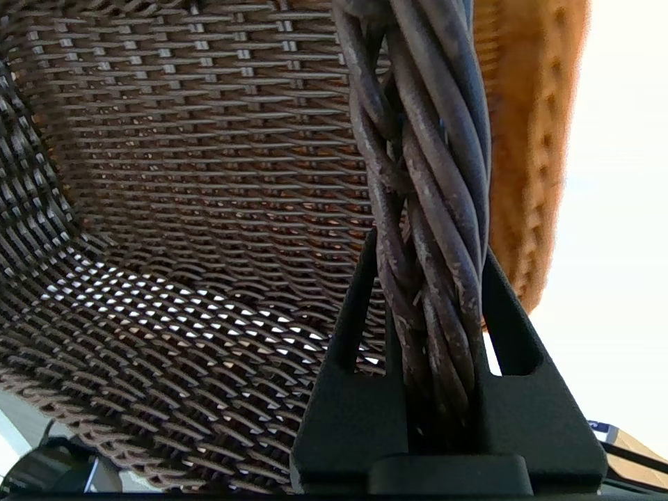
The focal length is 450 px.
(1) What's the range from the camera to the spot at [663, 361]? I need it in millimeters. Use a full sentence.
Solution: The spot at [663, 361] sits 365 millimeters from the camera.
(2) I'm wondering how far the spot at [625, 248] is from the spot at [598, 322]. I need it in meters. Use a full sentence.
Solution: The distance from the spot at [598, 322] to the spot at [625, 248] is 0.067 meters.
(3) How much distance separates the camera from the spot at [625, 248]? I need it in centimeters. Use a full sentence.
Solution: Seen from the camera, the spot at [625, 248] lies at a depth of 34.8 centimeters.
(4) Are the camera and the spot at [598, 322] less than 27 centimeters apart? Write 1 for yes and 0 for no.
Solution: 0
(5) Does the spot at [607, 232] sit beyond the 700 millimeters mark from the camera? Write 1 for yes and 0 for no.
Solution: 0
